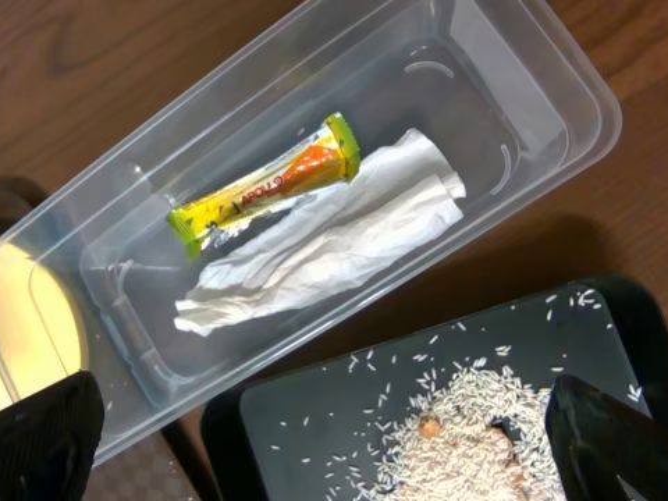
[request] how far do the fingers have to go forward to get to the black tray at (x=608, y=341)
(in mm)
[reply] 151
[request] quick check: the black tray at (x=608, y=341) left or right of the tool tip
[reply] right
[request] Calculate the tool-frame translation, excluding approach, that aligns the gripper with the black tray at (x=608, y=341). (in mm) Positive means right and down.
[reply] [173, 91]
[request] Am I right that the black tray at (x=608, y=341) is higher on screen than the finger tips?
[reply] yes
